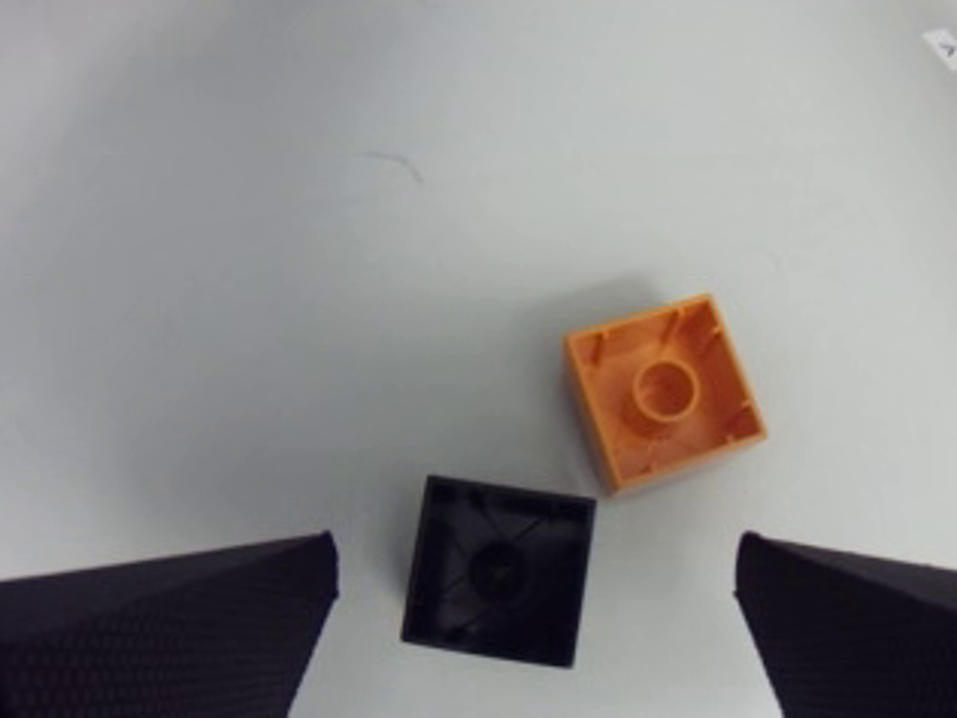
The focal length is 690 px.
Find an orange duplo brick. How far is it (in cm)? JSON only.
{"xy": [655, 377], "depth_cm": 13.6}
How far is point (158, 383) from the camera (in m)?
0.153
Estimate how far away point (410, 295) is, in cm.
16.0
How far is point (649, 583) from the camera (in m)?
0.141
